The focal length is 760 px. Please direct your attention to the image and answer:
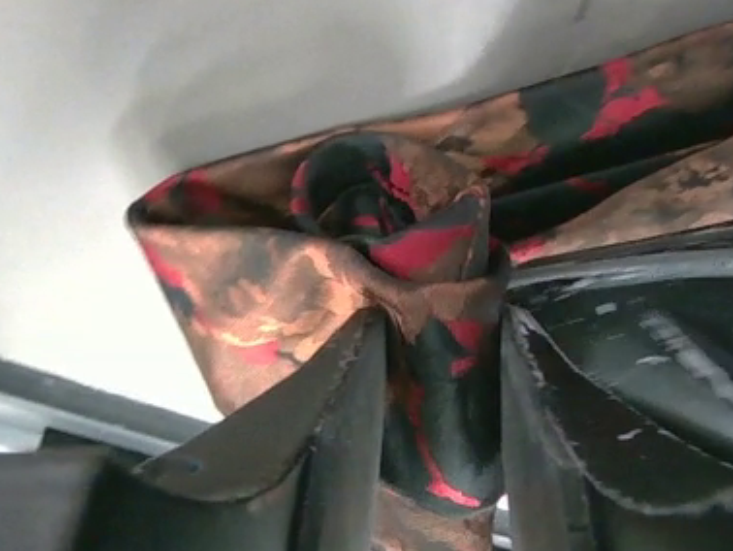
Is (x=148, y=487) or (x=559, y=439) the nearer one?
(x=148, y=487)

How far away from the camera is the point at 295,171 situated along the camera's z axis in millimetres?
171

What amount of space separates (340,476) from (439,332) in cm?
4.4

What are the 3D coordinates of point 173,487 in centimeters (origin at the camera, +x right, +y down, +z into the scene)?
(-1.7, 1.9, 7.0)

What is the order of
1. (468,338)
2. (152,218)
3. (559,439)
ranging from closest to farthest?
(559,439), (468,338), (152,218)

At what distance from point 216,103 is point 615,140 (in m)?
0.09

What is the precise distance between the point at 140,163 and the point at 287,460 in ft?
0.40

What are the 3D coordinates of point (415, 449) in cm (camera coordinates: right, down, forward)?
(0.9, 3.1, 14.0)

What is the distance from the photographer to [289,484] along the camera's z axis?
68 mm

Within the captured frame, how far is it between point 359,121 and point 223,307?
53 millimetres

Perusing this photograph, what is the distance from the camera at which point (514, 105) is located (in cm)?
16.6

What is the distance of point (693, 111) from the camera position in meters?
0.17

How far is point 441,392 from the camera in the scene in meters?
0.13

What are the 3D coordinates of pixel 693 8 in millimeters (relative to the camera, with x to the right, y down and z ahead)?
(73, -59, 159)

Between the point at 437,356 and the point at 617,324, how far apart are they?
0.04 m

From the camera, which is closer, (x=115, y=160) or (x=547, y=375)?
(x=547, y=375)

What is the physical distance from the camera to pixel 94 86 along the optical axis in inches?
6.65

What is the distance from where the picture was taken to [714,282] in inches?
4.90

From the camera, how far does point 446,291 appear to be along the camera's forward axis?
5.02 inches

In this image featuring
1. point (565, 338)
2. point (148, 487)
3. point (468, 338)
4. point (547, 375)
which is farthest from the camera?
point (565, 338)

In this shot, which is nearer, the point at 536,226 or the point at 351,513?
the point at 351,513

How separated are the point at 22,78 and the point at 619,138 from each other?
135 millimetres

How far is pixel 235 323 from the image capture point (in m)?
0.16
